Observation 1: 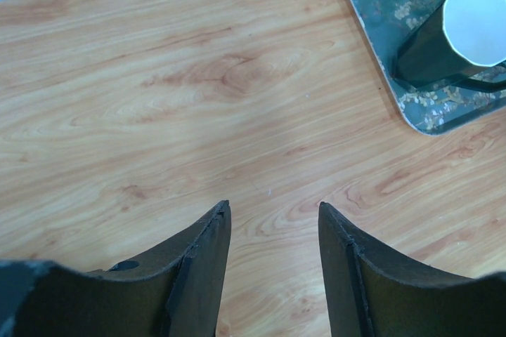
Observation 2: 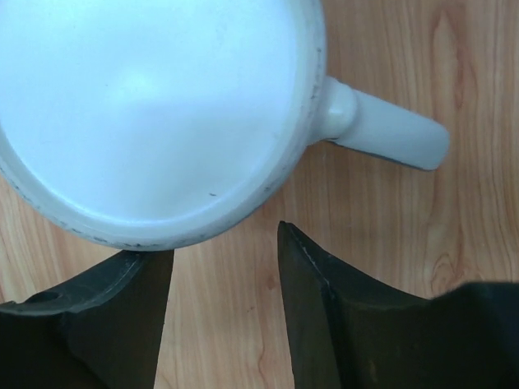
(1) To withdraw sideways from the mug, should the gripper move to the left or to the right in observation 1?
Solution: left
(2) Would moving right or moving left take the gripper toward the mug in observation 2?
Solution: left
